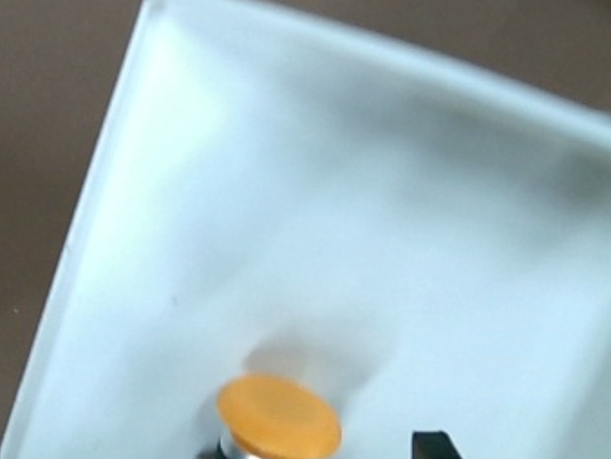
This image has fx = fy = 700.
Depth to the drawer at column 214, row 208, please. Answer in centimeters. Roughly 21.2 centimeters.
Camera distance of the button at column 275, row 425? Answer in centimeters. Roughly 19.8 centimeters.
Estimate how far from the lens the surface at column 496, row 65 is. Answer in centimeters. Roughly 43.2 centimeters.
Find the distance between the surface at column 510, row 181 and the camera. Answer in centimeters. Roughly 22.3 centimeters.
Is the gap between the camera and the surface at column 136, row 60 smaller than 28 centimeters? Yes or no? Yes.
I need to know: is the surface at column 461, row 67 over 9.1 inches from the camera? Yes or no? Yes.
